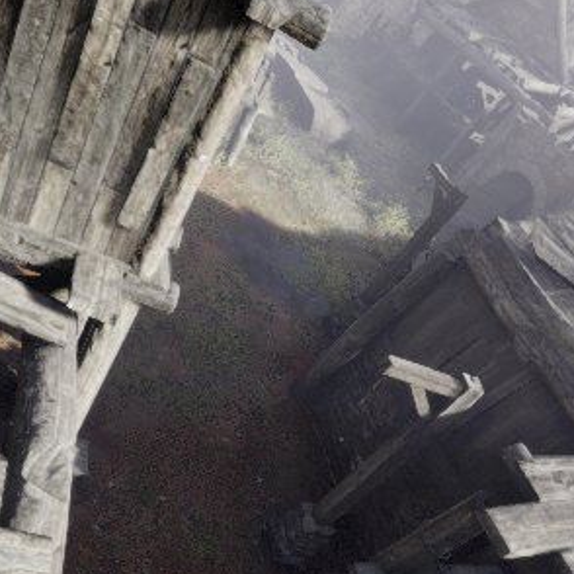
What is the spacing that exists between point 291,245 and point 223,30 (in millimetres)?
14038

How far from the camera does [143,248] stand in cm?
582

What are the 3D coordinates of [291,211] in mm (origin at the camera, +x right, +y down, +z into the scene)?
(76, -2330, 20231)

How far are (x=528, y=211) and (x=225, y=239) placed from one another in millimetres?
21459

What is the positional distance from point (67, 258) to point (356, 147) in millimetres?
23528

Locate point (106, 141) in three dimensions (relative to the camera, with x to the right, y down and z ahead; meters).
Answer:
(-1.51, -1.19, 5.15)

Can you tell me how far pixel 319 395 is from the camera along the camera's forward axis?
13.8 meters

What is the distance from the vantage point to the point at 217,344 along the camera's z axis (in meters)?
13.3

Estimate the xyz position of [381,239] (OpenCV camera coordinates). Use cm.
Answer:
(326, -161, 2269)

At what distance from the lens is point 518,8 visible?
32.0 metres

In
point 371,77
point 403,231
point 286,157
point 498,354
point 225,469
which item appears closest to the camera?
point 498,354

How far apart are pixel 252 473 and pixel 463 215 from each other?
60.0 feet

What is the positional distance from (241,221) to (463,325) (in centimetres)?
823

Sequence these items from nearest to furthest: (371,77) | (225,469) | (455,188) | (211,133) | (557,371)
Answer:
(211,133), (557,371), (225,469), (455,188), (371,77)

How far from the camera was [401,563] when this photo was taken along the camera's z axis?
26.4ft

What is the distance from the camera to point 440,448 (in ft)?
35.3

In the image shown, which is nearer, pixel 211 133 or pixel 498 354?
pixel 211 133

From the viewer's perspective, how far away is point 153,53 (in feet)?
15.7

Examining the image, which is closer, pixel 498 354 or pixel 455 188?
pixel 498 354

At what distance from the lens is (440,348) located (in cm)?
1152

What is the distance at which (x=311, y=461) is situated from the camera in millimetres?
12737

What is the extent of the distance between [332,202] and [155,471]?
14.2 meters
